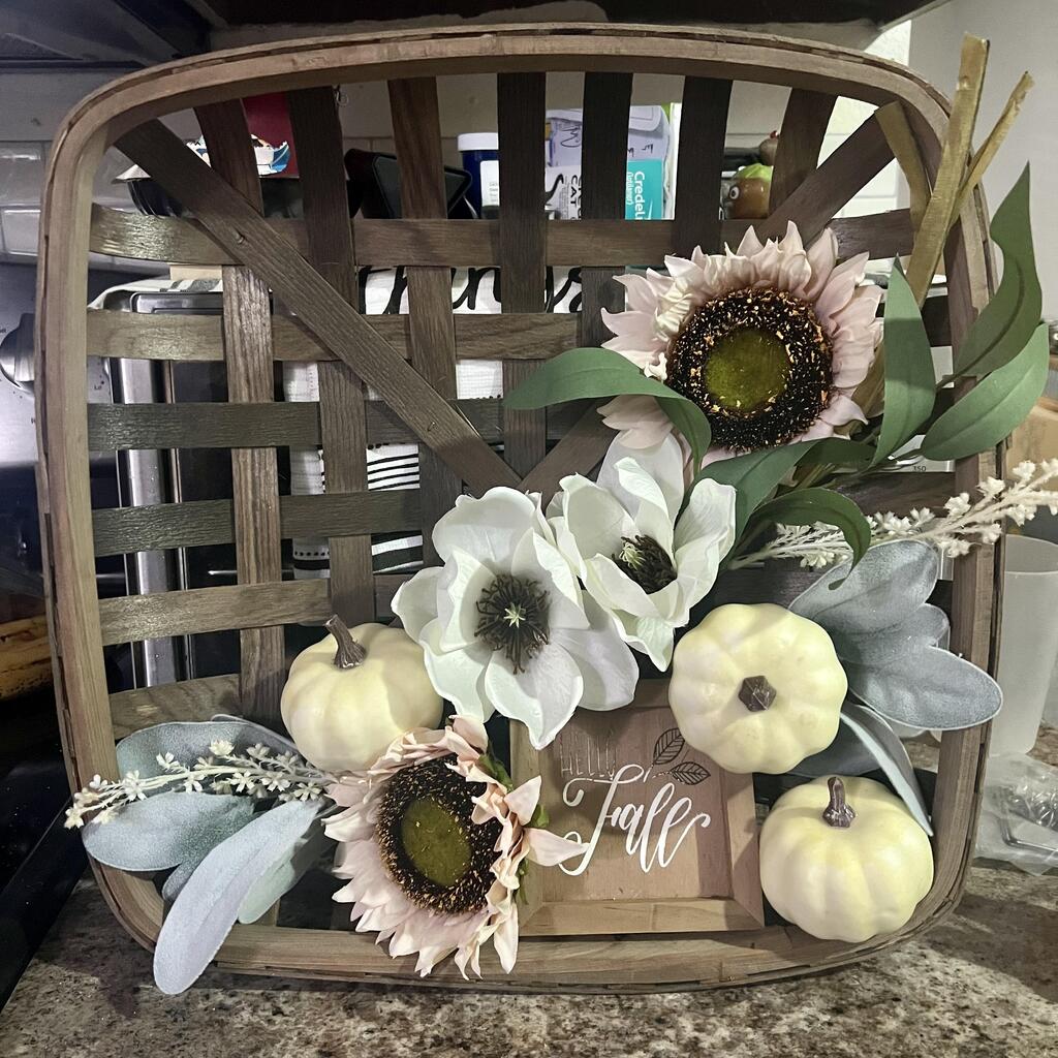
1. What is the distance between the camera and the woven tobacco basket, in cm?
64.7 centimetres.
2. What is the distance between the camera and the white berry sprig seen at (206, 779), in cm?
65.6 centimetres.
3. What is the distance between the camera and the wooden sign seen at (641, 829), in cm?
62.5 centimetres.
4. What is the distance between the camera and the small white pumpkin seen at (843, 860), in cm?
58.6 centimetres.
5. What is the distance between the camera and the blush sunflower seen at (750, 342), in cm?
60.2 centimetres.
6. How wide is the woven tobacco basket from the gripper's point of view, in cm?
50.6 centimetres.
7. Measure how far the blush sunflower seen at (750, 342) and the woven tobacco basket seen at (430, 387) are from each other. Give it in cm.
16.3 centimetres.
